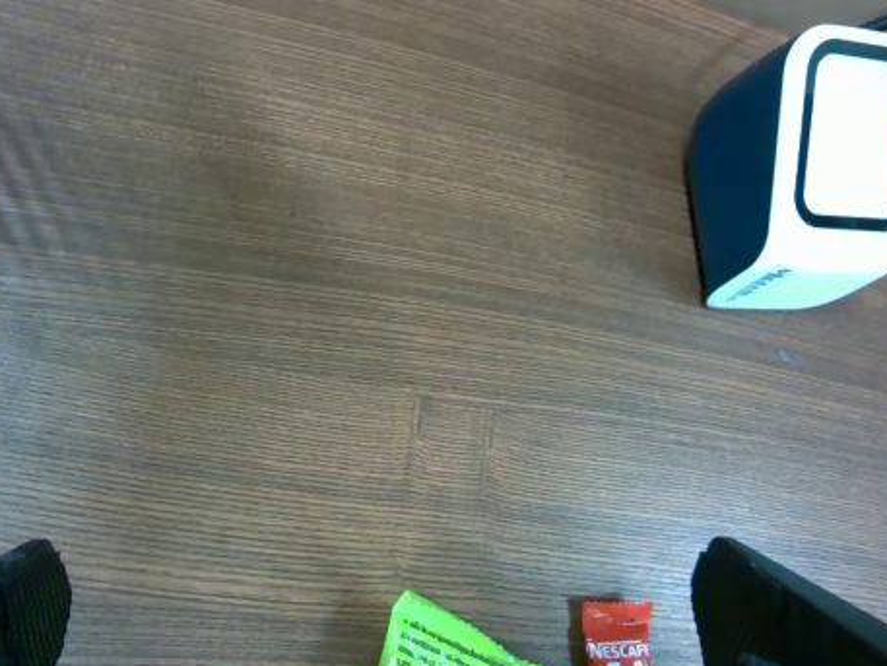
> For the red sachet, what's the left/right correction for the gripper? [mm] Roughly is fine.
105 to the right
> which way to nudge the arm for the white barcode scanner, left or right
right
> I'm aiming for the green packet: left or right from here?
right
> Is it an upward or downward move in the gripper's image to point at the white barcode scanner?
up
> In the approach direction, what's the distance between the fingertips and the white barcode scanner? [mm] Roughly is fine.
233
